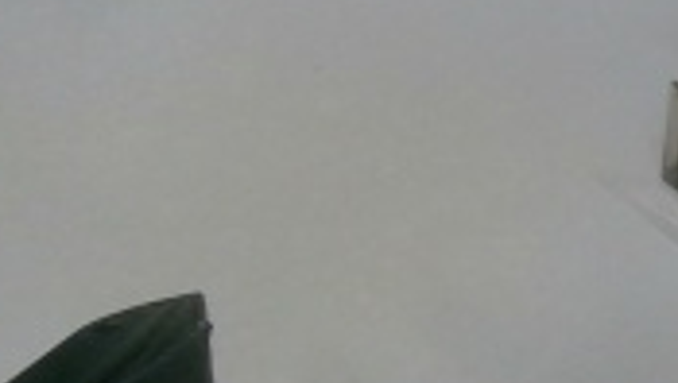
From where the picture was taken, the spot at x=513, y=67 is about 0.26 m away.
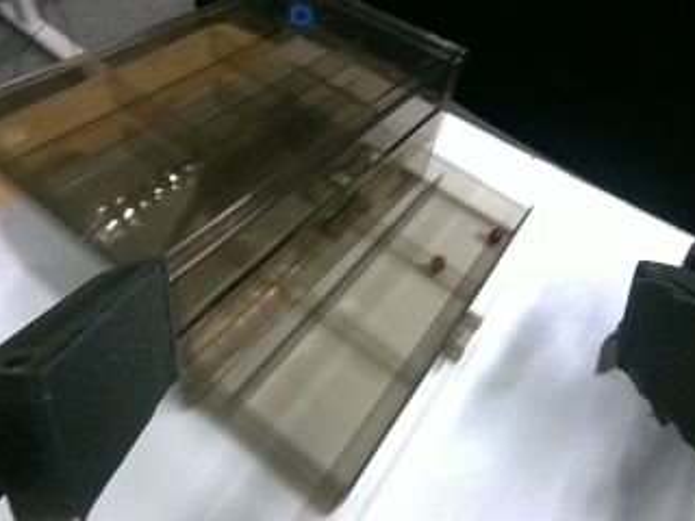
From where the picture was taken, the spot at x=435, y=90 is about 0.28 m away.
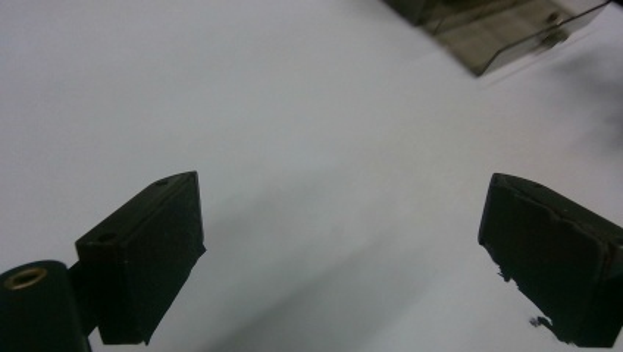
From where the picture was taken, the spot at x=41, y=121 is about 0.20 m away.
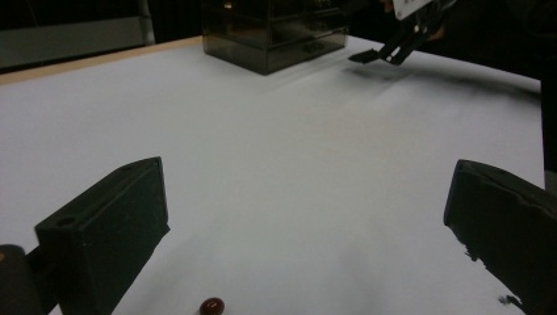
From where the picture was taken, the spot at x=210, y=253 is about 0.16 m away.
